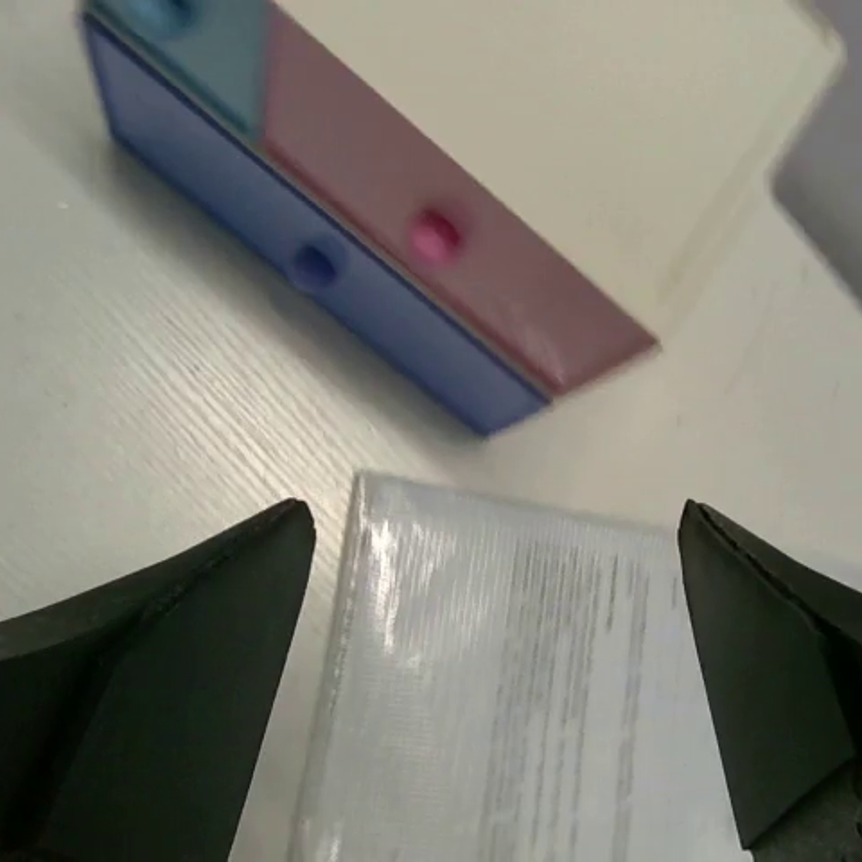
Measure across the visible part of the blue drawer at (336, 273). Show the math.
Real size ~ 22.2 cm
Edge pixels: (95, 70), (513, 422)
Apparent size = sqrt((513 - 95)**2 + (422 - 70)**2) = 546 px
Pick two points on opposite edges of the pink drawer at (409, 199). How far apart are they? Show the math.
Real size ~ 14.7 cm
Edge pixels: (268, 76), (604, 371)
Apparent size = sqrt((604 - 268)**2 + (371 - 76)**2) = 447 px
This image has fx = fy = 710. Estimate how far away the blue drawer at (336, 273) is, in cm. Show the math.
Depth = focal length * real size / apparent size = 710 * 22.2 / 546 = 28.9 cm
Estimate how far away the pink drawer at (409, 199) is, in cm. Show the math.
Depth = focal length * real size / apparent size = 710 * 14.7 / 447 = 23.3 cm
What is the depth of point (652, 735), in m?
0.365
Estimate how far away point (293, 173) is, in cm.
26.2
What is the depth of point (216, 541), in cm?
11.8
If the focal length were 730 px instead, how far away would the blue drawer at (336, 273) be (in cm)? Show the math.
Depth = focal length * real size / apparent size = 730 * 22.2 / 546 = 29.7 cm
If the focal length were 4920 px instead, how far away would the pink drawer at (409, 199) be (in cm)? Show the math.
Depth = focal length * real size / apparent size = 4920 * 14.7 / 447 = 161.8 cm
